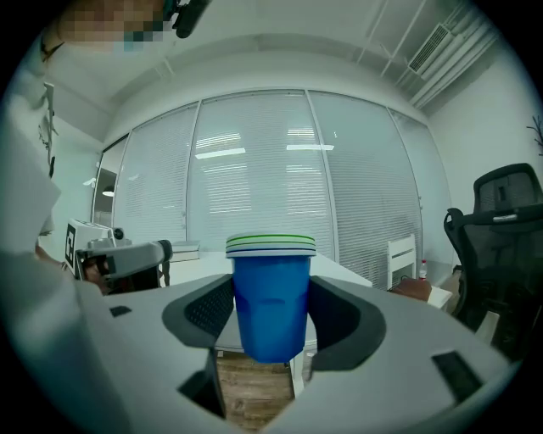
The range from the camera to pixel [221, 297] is 8 cm.
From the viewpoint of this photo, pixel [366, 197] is 88 cm away.
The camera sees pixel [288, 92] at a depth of 102 cm.
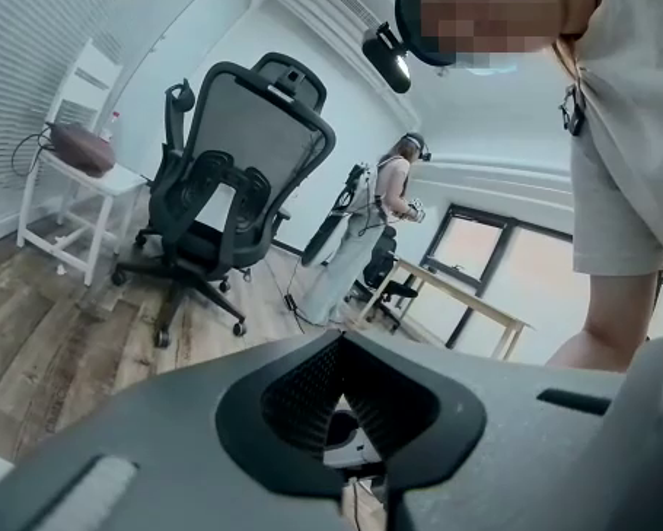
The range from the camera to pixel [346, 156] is 300 cm.
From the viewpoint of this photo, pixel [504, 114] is 204 cm away.
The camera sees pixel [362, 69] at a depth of 226 cm.
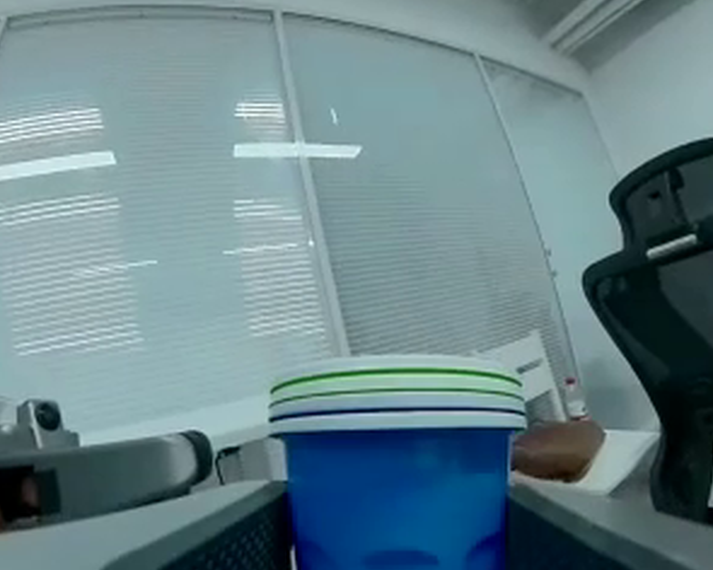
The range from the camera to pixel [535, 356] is 131 cm.
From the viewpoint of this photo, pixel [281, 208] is 118 cm away.
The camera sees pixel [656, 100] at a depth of 191 cm.
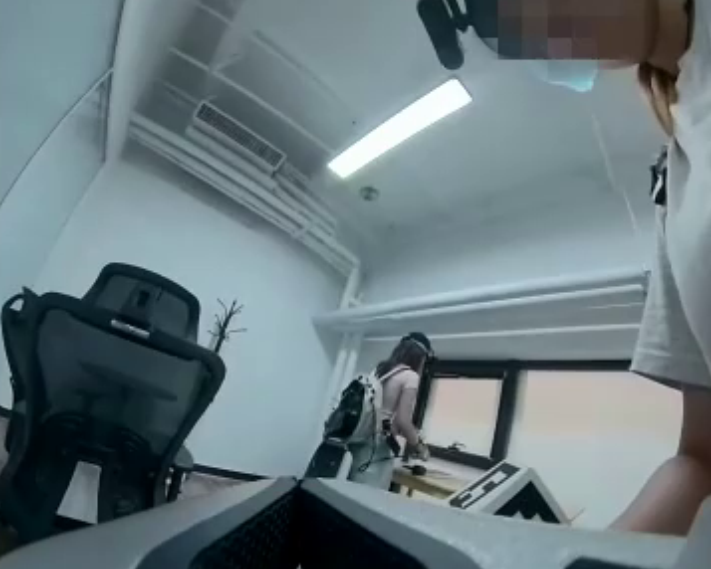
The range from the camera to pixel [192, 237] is 274 cm.
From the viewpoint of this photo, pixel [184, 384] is 66 cm away.
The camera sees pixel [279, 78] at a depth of 242 cm.
